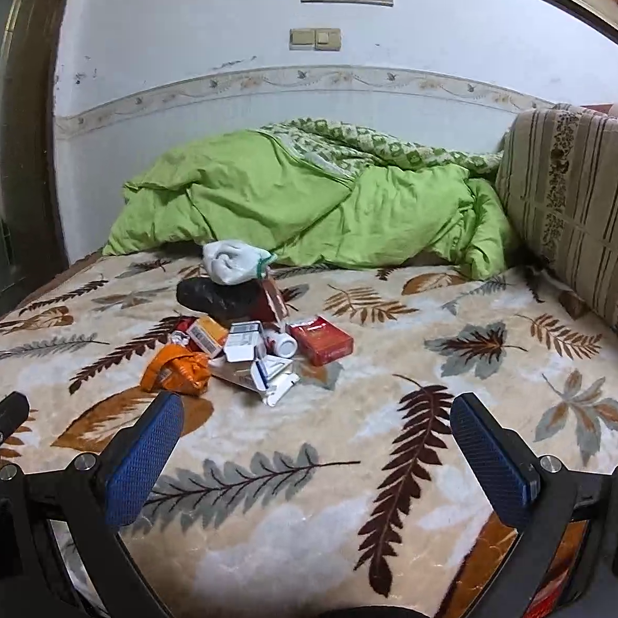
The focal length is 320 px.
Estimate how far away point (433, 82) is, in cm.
86.6
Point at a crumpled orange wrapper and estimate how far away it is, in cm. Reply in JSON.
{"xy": [177, 369], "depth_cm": 30.4}
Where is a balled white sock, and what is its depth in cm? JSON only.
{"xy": [232, 260], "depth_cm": 36.4}
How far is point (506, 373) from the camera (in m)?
0.34
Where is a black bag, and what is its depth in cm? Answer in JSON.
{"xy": [217, 299], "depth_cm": 37.3}
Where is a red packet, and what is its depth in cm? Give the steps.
Pixel: (323, 341)
Edge pixels: (300, 352), (337, 326)
Size in the image = sqrt((337 - 300)^2 + (352 - 326)^2) = 45 px
Physical size ≈ 6.0 cm
Distance from the camera = focal length * physical size / size in the image = 320 * 6.0 / 45 = 42.7 cm
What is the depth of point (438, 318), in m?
0.48
